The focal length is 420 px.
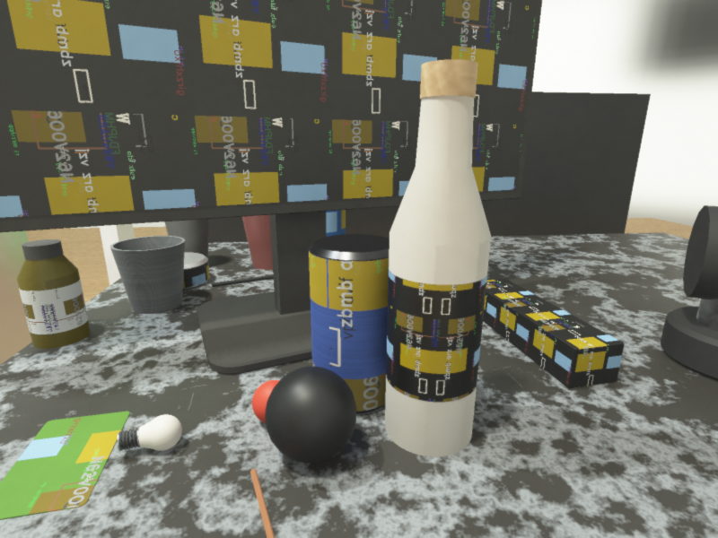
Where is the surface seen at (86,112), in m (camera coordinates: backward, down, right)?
(-0.330, -0.124, -0.215)

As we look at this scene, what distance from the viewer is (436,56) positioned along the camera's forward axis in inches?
17.50

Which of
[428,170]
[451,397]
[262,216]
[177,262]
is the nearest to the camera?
[428,170]

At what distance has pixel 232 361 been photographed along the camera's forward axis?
0.36 meters

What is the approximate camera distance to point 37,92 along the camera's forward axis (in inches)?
12.39

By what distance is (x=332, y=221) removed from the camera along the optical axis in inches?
26.63

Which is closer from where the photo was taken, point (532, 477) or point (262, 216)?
point (532, 477)

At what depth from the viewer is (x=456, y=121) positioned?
22.2cm

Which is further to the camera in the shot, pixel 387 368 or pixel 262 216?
pixel 262 216

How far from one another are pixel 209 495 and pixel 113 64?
32.3cm

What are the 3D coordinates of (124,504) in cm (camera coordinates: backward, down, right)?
(-22.9, 12.9, -12.9)

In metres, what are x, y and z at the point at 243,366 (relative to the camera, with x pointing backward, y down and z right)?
(-0.357, 0.083, -0.098)

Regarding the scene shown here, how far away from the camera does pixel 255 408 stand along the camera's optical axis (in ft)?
0.93

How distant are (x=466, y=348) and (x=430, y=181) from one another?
0.327 feet

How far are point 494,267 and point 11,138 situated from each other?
1.982 ft

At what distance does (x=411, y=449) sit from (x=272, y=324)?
0.706ft

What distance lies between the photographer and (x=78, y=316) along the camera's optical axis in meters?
0.41

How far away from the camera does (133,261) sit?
0.46 m

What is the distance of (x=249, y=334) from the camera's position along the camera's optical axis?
0.41 m

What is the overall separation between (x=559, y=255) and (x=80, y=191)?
709mm

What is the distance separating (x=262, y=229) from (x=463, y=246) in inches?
17.75

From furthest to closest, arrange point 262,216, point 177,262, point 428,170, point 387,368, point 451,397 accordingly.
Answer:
point 262,216 → point 177,262 → point 387,368 → point 451,397 → point 428,170

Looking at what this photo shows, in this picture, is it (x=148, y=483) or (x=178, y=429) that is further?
(x=178, y=429)
